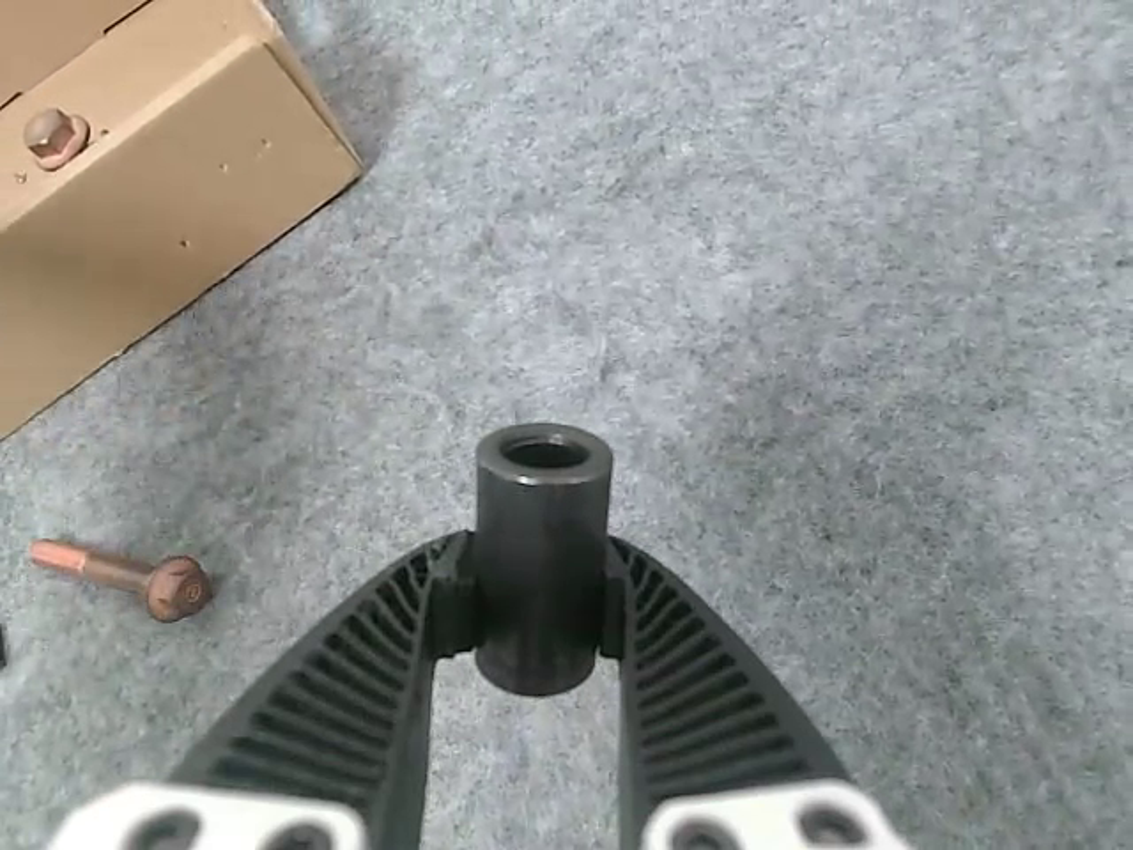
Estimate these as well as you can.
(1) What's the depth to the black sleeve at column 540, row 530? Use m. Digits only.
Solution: 0.116
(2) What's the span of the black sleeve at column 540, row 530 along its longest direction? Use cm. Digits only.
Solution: 4.3
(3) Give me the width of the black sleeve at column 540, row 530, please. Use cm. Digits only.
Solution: 2.0
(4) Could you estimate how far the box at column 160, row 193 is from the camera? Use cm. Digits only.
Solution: 26.8
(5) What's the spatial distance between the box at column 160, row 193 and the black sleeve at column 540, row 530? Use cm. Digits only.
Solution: 22.4
